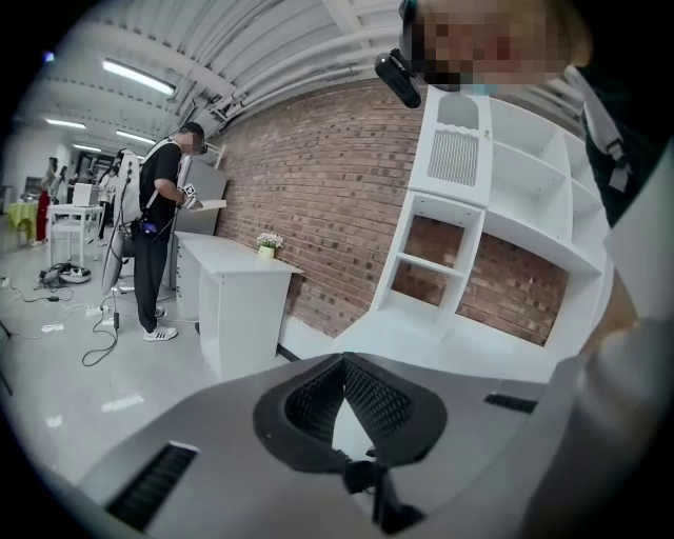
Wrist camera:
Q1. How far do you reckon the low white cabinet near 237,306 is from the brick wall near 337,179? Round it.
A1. The distance is about 99 cm.

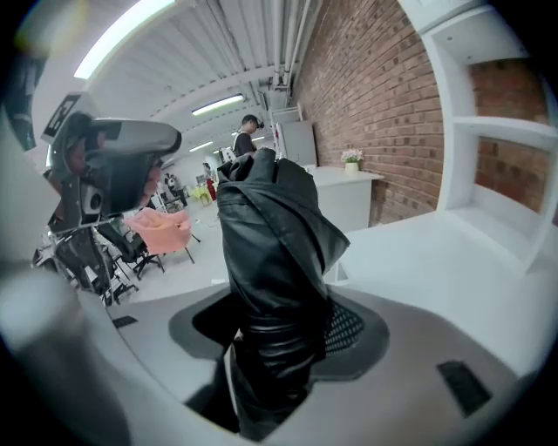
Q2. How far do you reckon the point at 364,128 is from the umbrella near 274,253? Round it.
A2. The distance is about 123 cm.

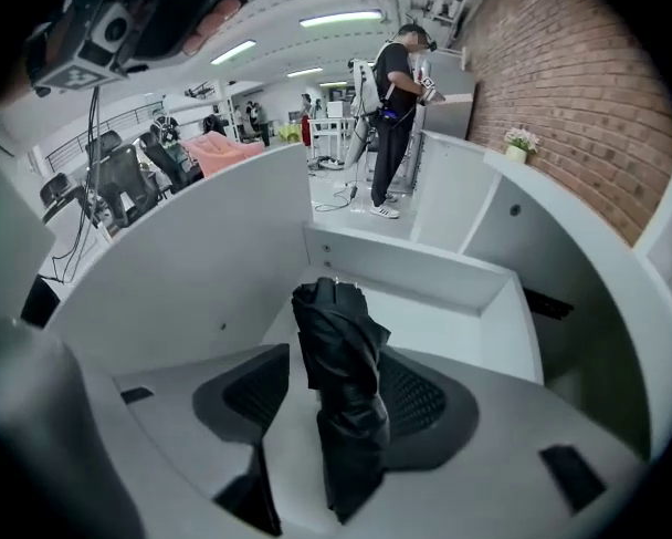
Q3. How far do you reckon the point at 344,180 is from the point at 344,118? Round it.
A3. The distance is about 129 cm.

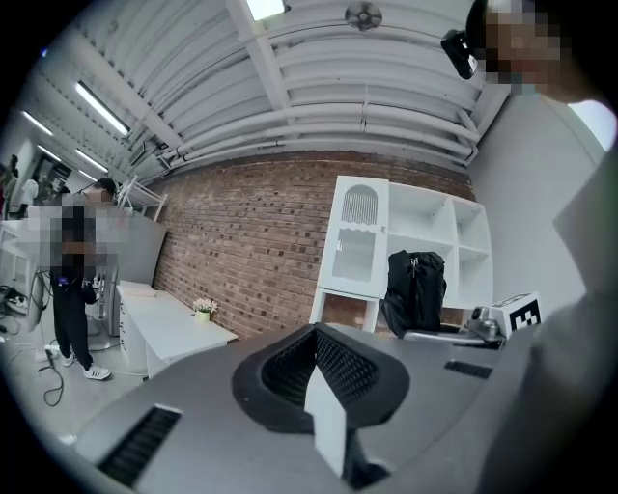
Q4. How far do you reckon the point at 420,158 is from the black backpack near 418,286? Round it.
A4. The distance is about 155 cm.

